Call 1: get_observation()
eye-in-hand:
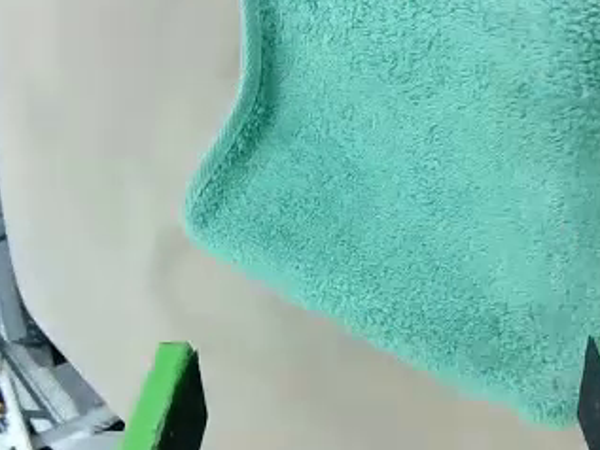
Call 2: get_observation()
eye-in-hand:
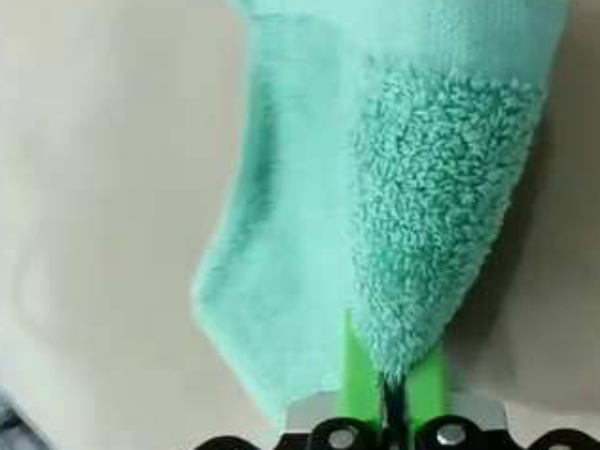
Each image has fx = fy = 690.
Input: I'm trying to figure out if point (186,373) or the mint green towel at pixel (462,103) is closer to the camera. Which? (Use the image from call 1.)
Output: point (186,373)
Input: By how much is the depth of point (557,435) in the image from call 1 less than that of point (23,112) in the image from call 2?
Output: 0.311 m
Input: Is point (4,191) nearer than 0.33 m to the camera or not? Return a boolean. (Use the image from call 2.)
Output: false
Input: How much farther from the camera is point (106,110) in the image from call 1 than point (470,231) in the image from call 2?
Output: 0.313 m
